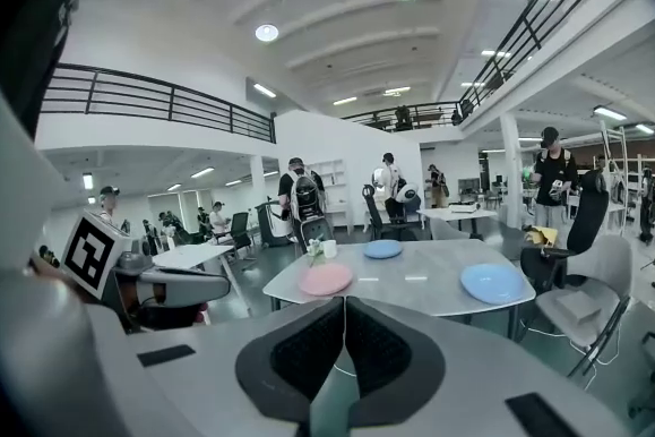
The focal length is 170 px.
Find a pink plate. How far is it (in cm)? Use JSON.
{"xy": [330, 277], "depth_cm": 79.9}
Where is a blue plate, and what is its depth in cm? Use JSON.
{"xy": [385, 248], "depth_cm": 105.6}
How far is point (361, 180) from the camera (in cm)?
425.1
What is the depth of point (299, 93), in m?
5.946
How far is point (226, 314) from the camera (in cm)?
161.6
